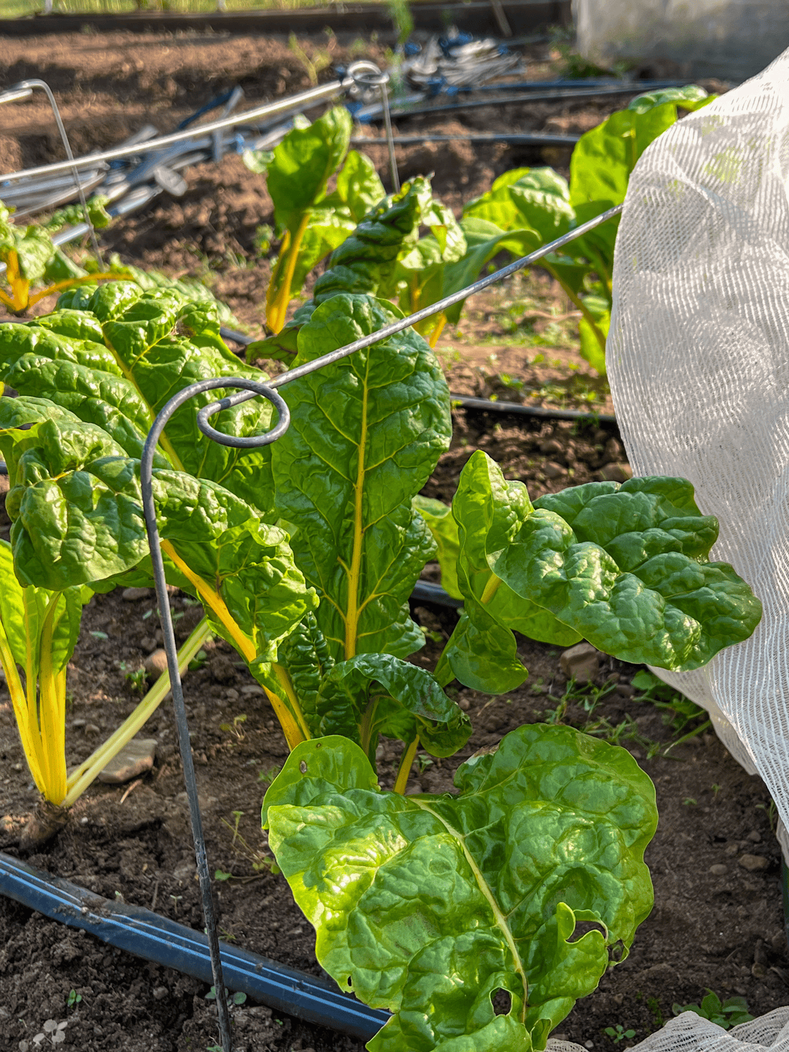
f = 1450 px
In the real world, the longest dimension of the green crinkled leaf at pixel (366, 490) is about 0.252 m.
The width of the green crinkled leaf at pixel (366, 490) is 0.110 m.
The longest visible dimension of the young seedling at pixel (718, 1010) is 0.053 m.
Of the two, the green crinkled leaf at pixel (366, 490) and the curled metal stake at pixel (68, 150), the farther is the curled metal stake.
